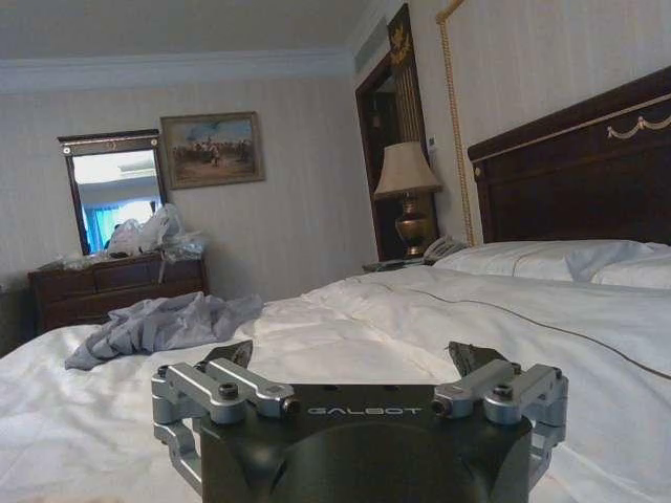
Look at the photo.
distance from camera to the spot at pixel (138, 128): 3.44m
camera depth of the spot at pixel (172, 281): 3.05m
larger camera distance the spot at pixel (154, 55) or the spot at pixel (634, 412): The spot at pixel (154, 55)
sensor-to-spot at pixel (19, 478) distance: 0.53m
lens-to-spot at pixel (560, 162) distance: 1.66m
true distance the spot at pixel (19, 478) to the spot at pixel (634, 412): 0.73m
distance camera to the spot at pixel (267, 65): 3.70m
